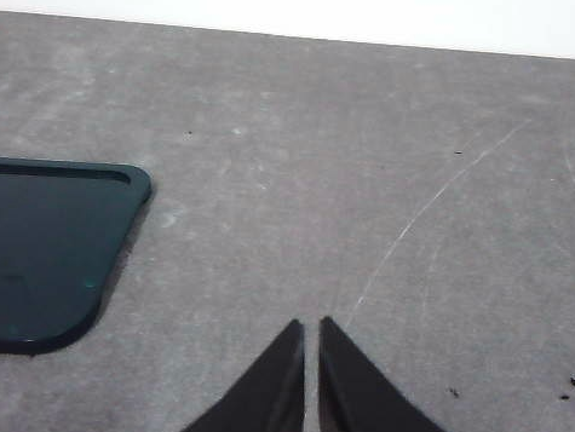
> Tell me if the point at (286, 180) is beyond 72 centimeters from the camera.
no
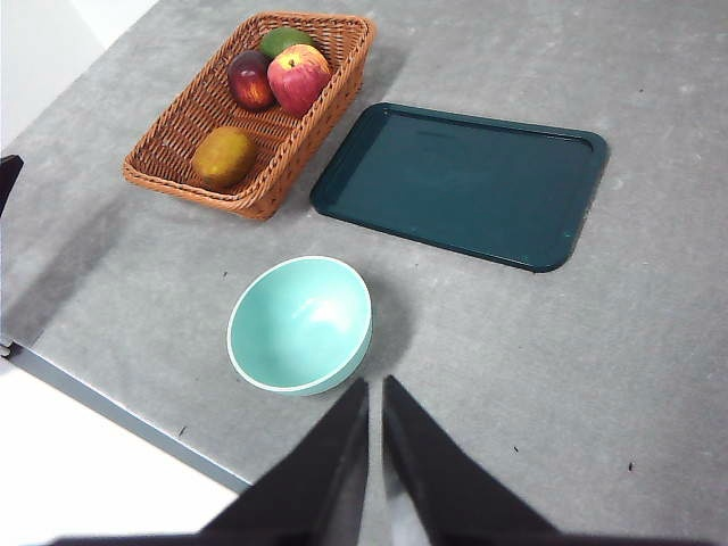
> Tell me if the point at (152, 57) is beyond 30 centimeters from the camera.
yes
